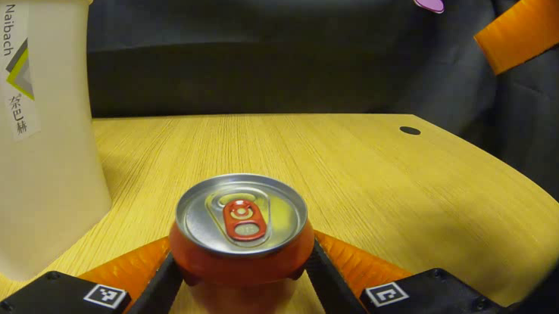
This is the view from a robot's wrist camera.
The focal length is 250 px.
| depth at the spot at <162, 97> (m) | 0.46 |
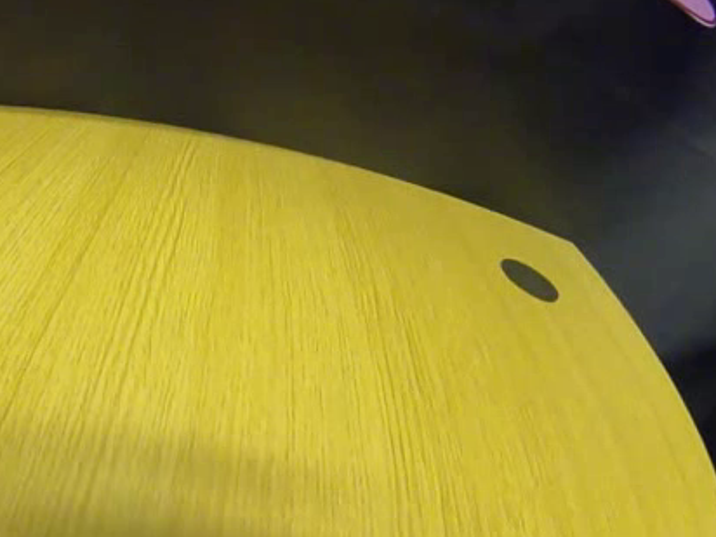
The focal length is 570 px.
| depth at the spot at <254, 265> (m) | 0.31 |
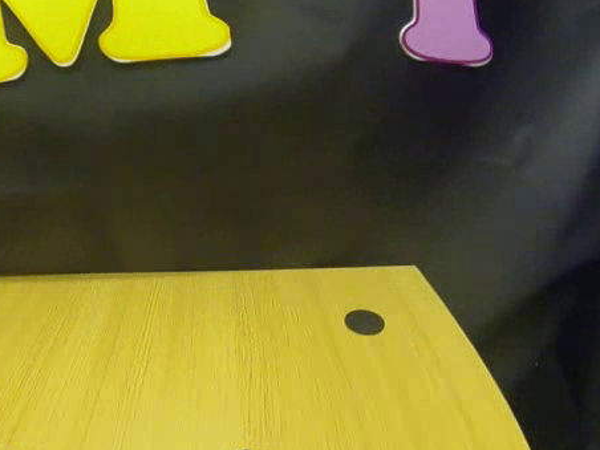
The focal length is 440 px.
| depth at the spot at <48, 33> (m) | 0.38 |
